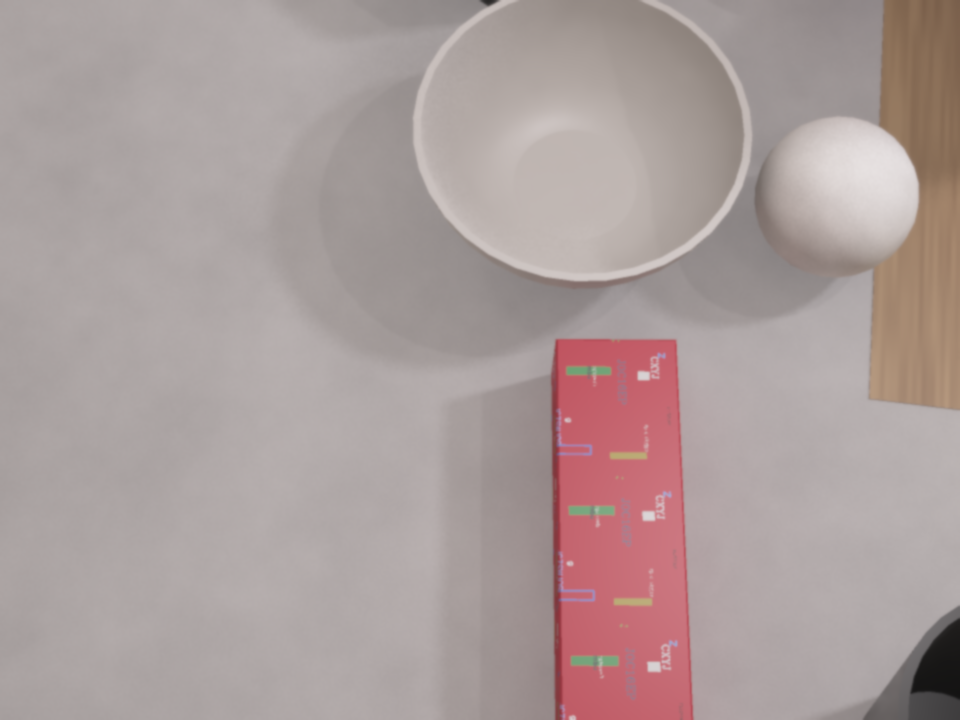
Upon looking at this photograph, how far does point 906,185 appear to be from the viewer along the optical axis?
0.554m

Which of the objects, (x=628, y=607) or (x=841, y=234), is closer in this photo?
(x=628, y=607)

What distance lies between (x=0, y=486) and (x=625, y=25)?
30.9 centimetres

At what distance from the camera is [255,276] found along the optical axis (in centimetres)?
60.0

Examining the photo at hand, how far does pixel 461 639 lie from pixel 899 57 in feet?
1.033

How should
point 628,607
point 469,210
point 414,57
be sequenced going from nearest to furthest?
point 628,607
point 469,210
point 414,57

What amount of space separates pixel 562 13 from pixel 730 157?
0.303 feet

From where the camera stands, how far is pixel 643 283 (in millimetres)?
599

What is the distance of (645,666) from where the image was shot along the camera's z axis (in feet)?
1.658

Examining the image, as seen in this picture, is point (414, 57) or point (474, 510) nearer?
point (474, 510)

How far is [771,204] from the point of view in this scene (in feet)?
1.849

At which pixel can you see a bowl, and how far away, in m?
(582, 138), 0.618 m

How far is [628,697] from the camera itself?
50.2 centimetres

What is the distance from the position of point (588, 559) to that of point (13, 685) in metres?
0.217

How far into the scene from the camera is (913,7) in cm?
64.6

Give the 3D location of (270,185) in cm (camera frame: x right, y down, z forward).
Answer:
(-8.8, -7.3, 61.5)

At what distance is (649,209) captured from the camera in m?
0.605

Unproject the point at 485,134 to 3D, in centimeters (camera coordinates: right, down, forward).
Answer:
(0.2, -9.4, 61.1)
